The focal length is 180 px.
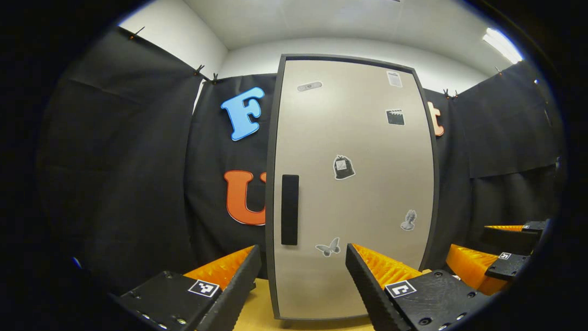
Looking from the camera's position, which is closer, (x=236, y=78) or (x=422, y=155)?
(x=422, y=155)

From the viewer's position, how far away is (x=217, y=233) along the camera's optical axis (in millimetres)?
779

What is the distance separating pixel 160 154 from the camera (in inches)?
25.51

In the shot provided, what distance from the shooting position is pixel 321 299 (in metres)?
0.278

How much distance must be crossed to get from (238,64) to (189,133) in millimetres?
901

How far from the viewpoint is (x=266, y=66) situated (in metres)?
1.193

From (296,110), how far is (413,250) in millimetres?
439

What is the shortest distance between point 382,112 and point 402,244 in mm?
333

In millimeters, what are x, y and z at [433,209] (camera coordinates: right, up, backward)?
(307, -111, -282)

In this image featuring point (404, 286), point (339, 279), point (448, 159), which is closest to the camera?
point (404, 286)

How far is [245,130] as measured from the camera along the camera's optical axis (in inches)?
35.75

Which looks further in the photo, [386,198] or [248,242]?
[248,242]

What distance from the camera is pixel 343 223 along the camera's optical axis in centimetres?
30.2

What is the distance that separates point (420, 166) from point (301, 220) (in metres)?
0.283

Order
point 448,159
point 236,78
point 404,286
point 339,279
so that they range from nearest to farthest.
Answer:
point 404,286
point 339,279
point 448,159
point 236,78

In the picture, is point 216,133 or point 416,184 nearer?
point 416,184

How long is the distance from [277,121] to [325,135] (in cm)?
10.4

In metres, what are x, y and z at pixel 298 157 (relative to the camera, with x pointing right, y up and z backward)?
(0.009, 0.018, -0.330)

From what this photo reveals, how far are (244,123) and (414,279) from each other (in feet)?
3.228

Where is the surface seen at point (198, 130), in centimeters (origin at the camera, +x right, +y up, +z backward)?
(-54.1, 22.4, -85.3)

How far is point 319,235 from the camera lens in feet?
0.992

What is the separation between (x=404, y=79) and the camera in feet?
1.113

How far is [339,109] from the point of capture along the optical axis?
34.0 cm
